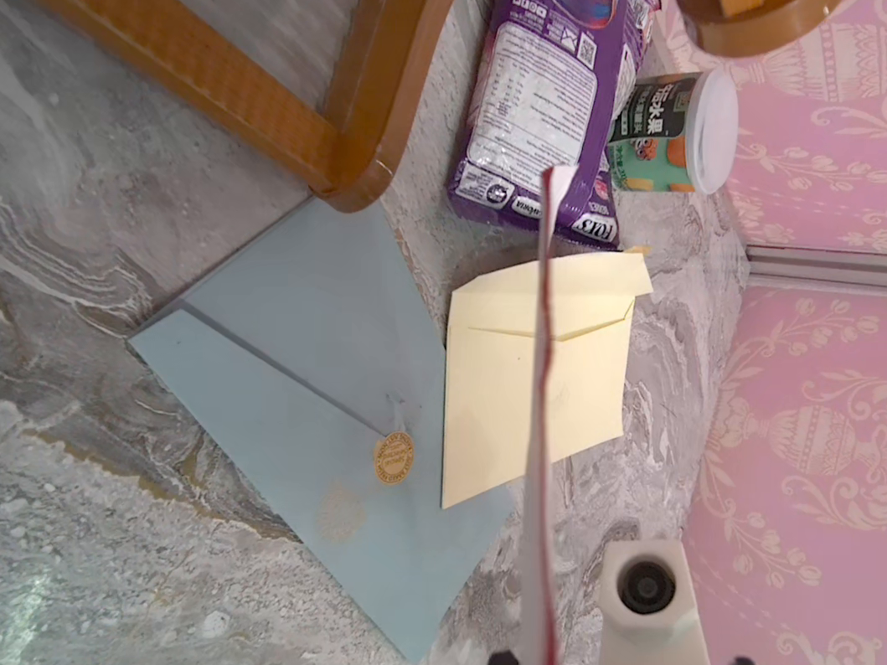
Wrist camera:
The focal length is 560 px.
> How much jaw opening does the paper located at <297, 353> require? [centimetres] Reply in plain English.
My estimate is 10.6 centimeters.
> distance from camera to the paper located at <297, 353>? [centimetres] Reply in plain English.
The paper located at <297, 353> sits about 22.6 centimeters away.
> How far does the purple bag located at <570, 18> lie from the point of view of this shot? [centimetres] Reply in plain English.
The purple bag located at <570, 18> sits about 27.5 centimeters away.
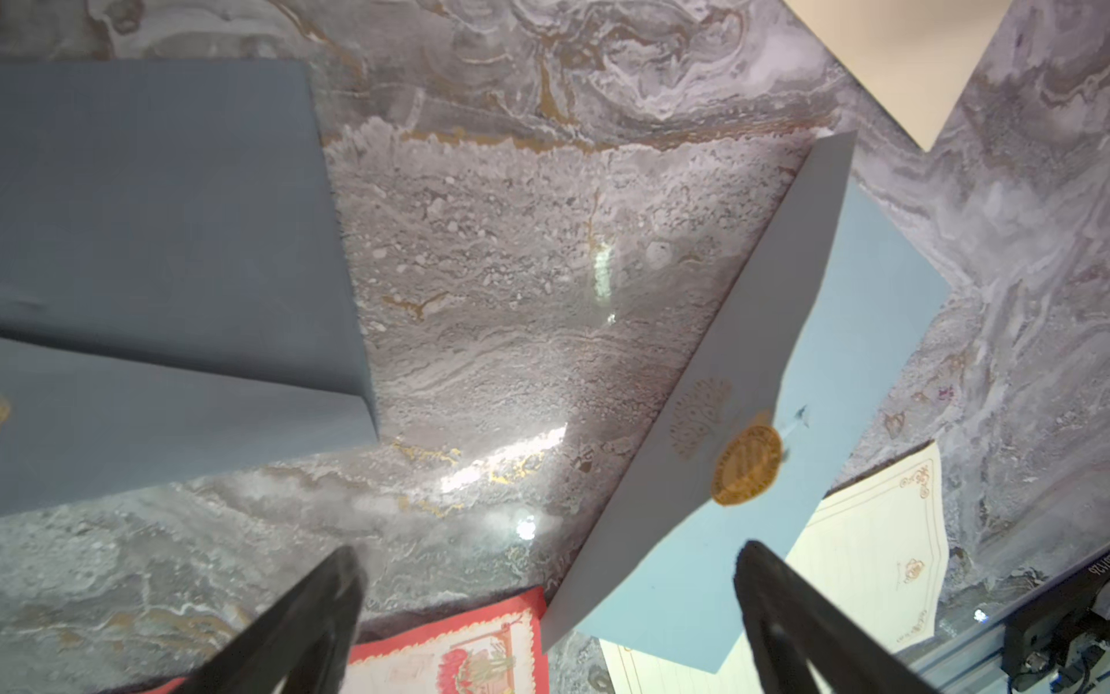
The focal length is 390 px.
> distance from camera to the light blue envelope located at <830, 307>? [centimetres] Reply in plain English.
The light blue envelope located at <830, 307> sits about 17.5 centimeters away.
> How far does the dark grey envelope located at <182, 355> lie from the point of view of this shot? [centimetres] Reply in plain English.
The dark grey envelope located at <182, 355> sits about 11.7 centimeters away.
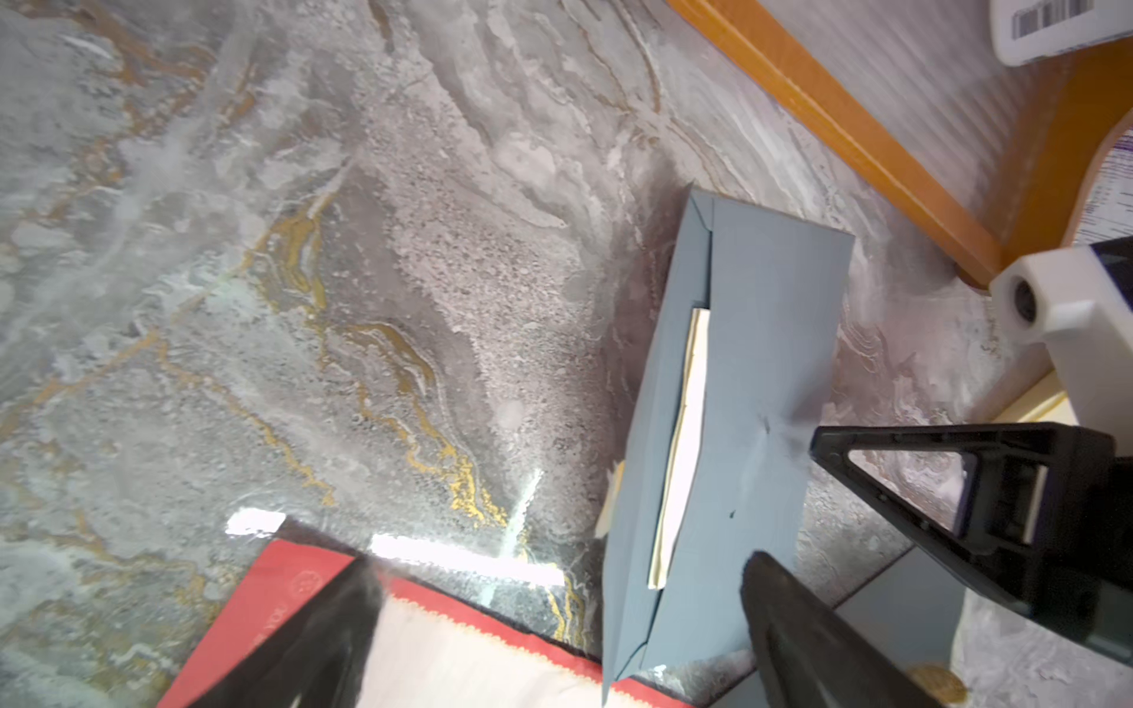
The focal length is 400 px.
> distance from camera to the paper located at <690, 419>? [centimetres] Reply in plain English.
The paper located at <690, 419> sits about 18.7 centimeters away.
> How far does the envelope located at <761, 266> lie from the point of view of this shot? [centimetres] Reply in plain English.
The envelope located at <761, 266> sits about 19.2 centimeters away.
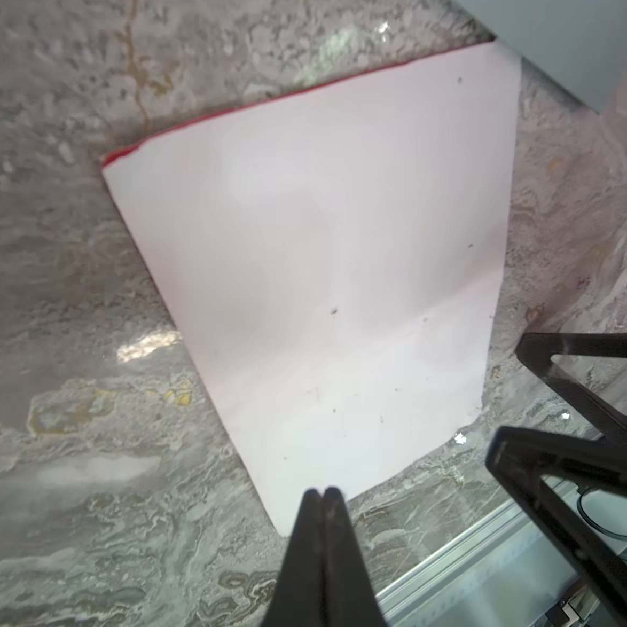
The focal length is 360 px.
> distance from camera to the paper located at <314, 211>? [centimetres] Reply in plain English.
The paper located at <314, 211> sits about 10.8 centimeters away.
